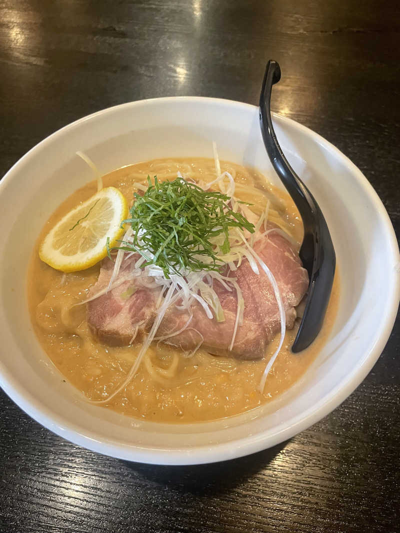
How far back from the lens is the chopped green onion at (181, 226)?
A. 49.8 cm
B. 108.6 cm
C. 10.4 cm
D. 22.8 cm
D. 22.8 cm
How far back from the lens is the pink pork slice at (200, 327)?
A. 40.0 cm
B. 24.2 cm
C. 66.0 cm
B. 24.2 cm
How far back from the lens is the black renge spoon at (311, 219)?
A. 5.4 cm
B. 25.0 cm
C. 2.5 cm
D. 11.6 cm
B. 25.0 cm
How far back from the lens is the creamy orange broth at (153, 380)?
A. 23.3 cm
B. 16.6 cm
A. 23.3 cm
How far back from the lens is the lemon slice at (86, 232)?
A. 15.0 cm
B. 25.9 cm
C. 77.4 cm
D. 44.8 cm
B. 25.9 cm
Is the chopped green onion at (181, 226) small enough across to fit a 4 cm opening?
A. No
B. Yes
A. No
